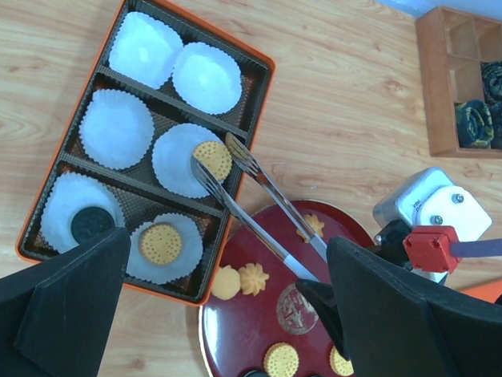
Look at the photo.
In this photo, is the dark red plate @ [248, 322] on the right or the left side of the gripper?
Answer: Right.
In the picture, would the golden cookie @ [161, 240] be moved right or left to get to the dark red plate @ [248, 322]?
Answer: Right.
Robot gripper question: is the tray @ [147, 200] more than 100 mm from the fingertips in a straight line?
Answer: Yes.
